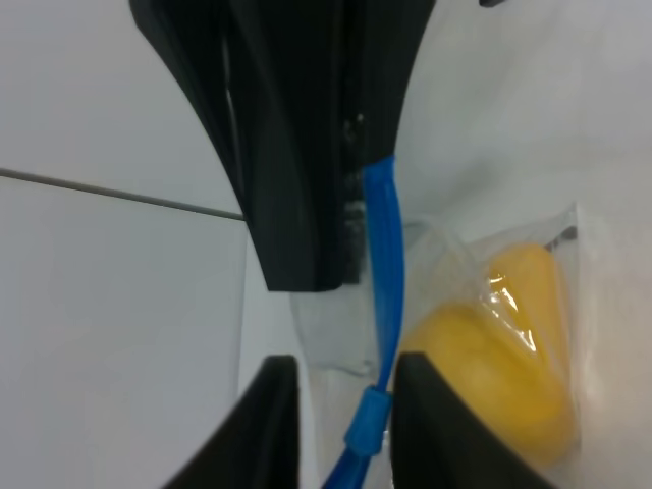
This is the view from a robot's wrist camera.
### Looking at this photo, what's the depth of the spot at 621,32? Answer in a sentence.
It's 25.9 centimetres away.

### distance the spot at 237,95 and the spot at 621,32
Tell me briefly.
About 20.1 centimetres, straight-line.

### Distance of the spot at 558,452 from the lens? Tell me briefly.
Maybe 24.9 centimetres.

### Which has more distance from the camera: the spot at 436,194 or the spot at 237,95? Answer in a sentence.
My answer is the spot at 436,194.

### What's the distance from my viewpoint to the spot at 43,236? Tell me briefly.
46.8 centimetres.

### Guess how far the spot at 432,77 is from the lens. Tell me briefly.
Looks like 35.0 centimetres.

